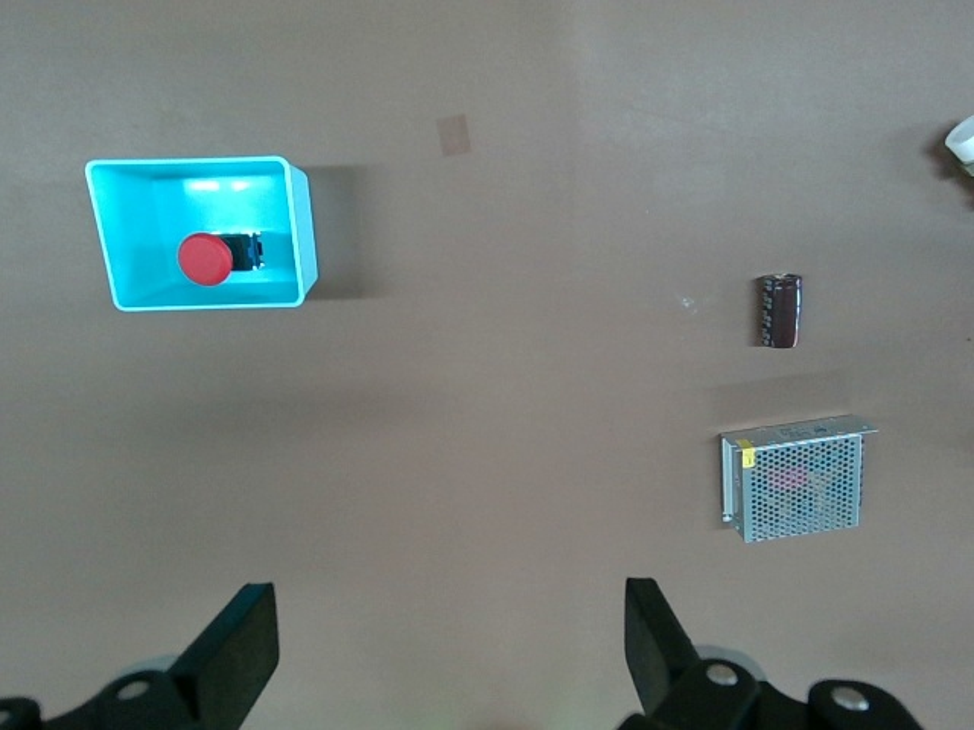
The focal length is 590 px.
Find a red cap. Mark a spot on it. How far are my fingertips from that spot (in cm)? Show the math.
Where the fingertips would meet: pixel (454, 594), depth ~ 16.4 cm
Red cap: pixel (204, 254), depth ~ 41.8 cm
Forward = object depth - fingertip depth = 41.8 - 16.4 = 25.4 cm
Right of the fingertips ~ -19.4 cm
Down from the fingertips ~ -14.6 cm
Straight-line distance = sqrt(forward**2 + right**2 + down**2) = sqrt(25.4**2 + (-19.4)**2 + (-14.6)**2) = 35.1 cm
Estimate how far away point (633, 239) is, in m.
0.505
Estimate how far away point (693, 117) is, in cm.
47.7
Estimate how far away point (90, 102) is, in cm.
46.1
